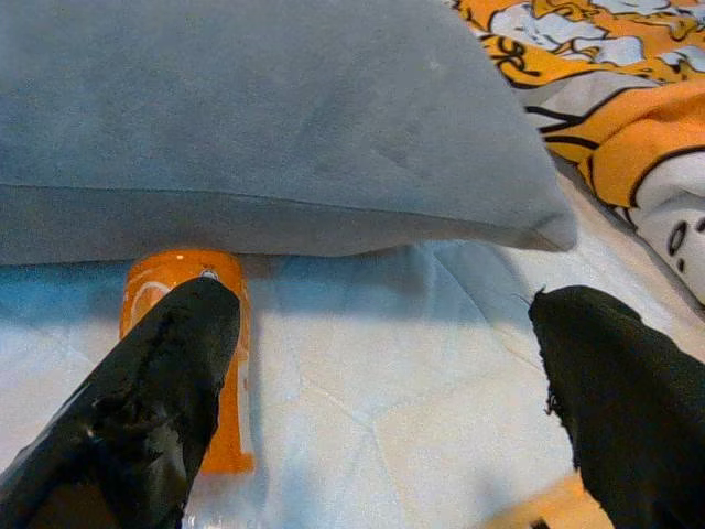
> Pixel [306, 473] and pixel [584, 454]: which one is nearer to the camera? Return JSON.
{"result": "pixel [584, 454]"}
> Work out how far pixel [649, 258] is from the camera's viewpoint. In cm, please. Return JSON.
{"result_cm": 30.4}
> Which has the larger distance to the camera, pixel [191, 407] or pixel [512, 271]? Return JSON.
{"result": "pixel [512, 271]"}
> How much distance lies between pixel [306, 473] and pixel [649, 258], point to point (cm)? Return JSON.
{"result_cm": 26.6}
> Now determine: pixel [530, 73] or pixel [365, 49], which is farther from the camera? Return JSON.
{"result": "pixel [530, 73]"}
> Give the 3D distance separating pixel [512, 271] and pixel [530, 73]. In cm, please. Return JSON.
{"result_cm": 18.1}
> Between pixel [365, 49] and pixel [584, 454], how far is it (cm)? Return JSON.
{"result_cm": 14.6}
